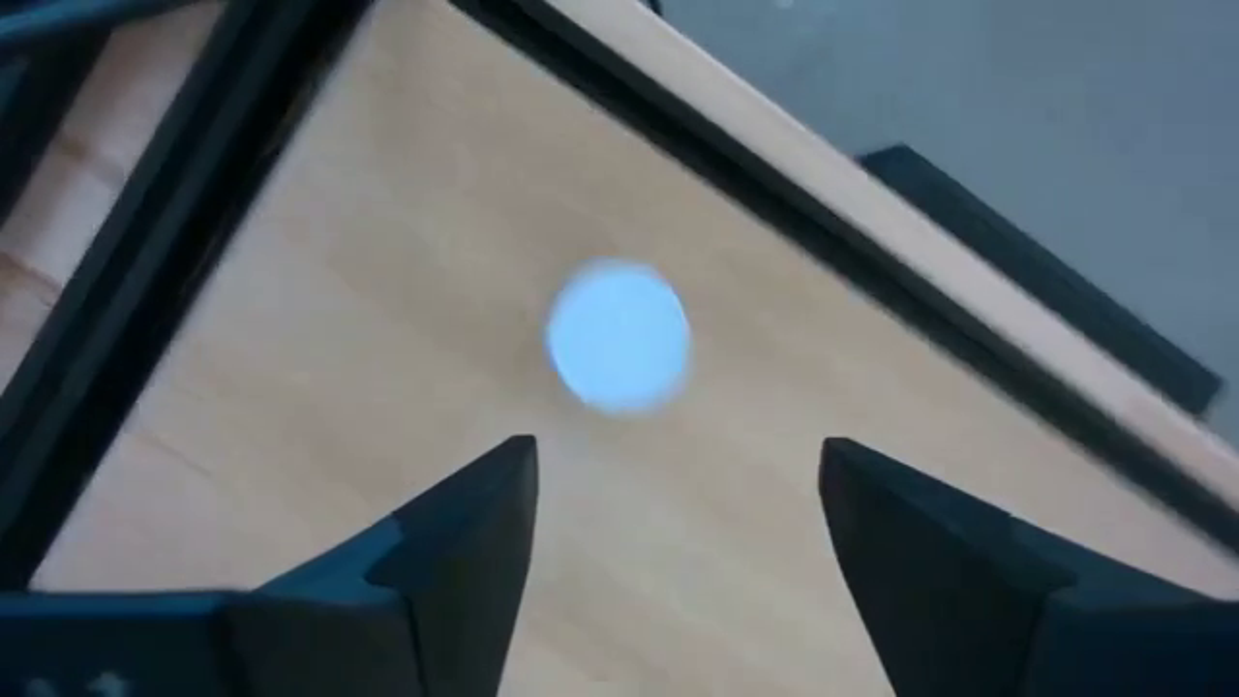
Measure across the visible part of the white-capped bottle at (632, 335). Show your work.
Actual span: about 2.7 cm
Endpoints: (546, 335), (690, 335)
Span in pixels = 690 - 546 = 144 px
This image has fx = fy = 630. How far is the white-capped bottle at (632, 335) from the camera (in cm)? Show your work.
Distance = focal length * actual span / span in pixels = 630 * 2.7 / 144 = 11.8 cm
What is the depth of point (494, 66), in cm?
16.6
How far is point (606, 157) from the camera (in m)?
0.173
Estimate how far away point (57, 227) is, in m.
0.199
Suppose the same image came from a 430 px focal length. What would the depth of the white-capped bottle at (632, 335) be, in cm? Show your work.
Distance = focal length * actual span / span in pixels = 430 * 2.7 / 144 = 8.1 cm
